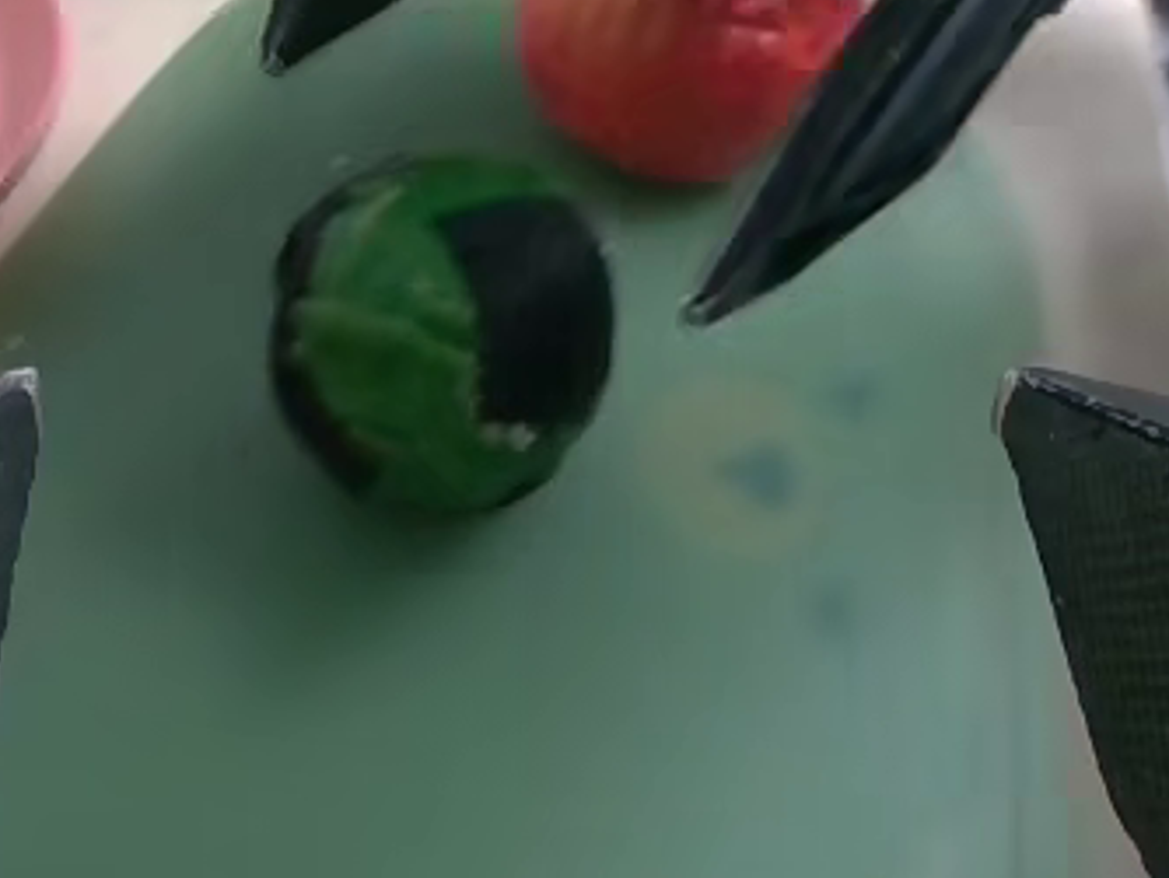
If I crop a thin strip at a time from the right side, which of the dark green faceted ball or the wrinkled pink-red peach stays in the picture longer? The dark green faceted ball
If the dark green faceted ball and the wrinkled pink-red peach were packed in a box in reverse order from how the photo shows them, which side would the wrinkled pink-red peach be on, right or left? Left
